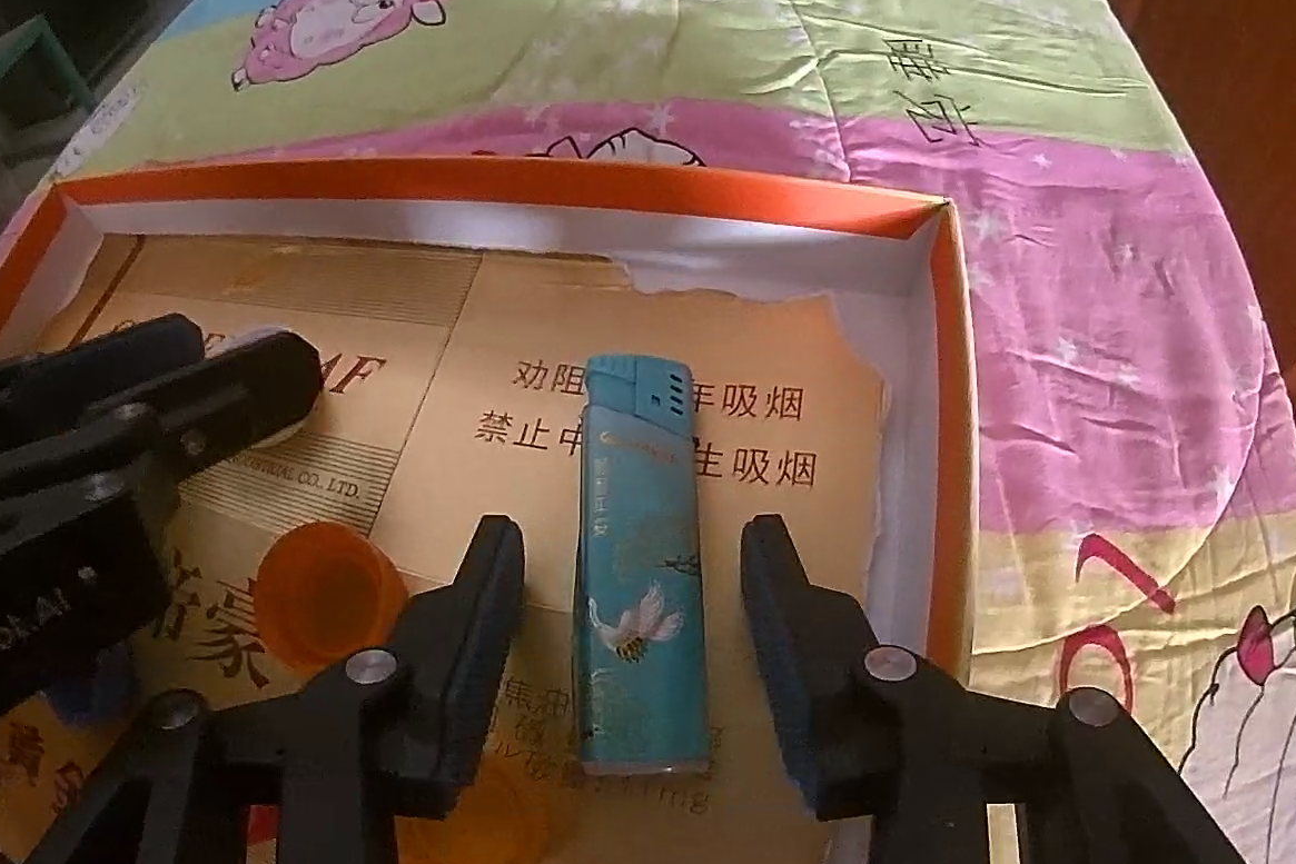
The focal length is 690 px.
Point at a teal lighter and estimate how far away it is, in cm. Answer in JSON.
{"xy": [640, 596], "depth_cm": 11.2}
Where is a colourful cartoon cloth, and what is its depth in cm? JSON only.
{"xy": [775, 19], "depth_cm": 23.0}
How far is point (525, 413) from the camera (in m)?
0.148
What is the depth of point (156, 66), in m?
0.300
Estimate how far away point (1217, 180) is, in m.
0.426
